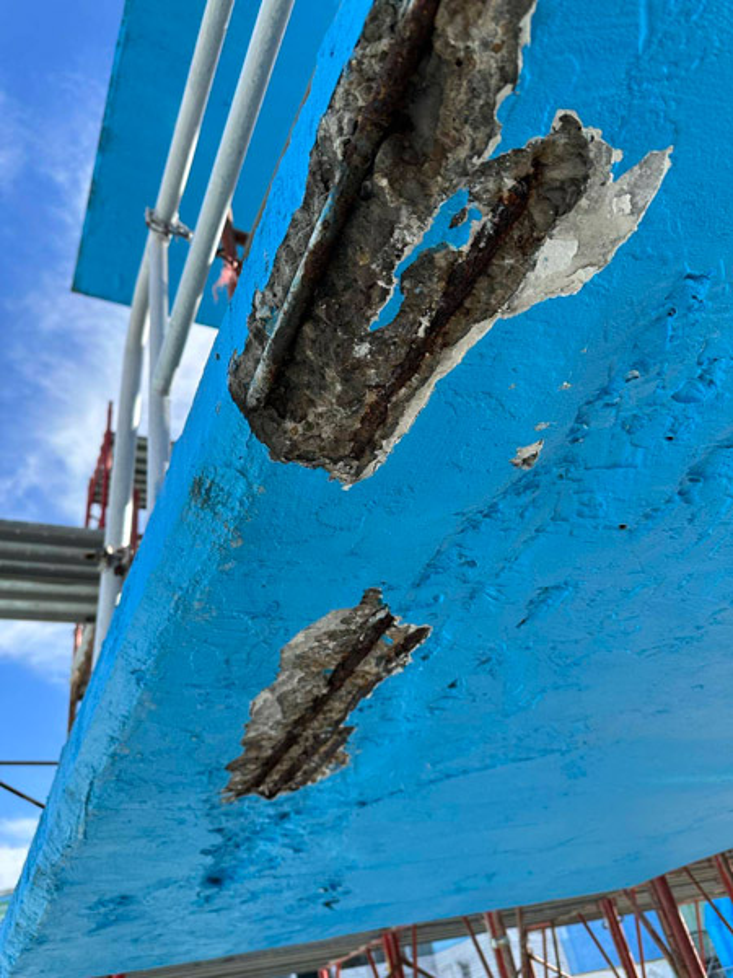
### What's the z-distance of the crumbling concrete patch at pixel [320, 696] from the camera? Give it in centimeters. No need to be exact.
About 94 cm

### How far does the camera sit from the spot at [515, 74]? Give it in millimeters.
About 539 mm

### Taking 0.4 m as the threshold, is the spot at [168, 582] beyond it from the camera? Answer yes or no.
Yes

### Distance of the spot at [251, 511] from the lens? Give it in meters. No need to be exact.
About 0.69 m

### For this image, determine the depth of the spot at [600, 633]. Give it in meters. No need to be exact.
About 0.89 m

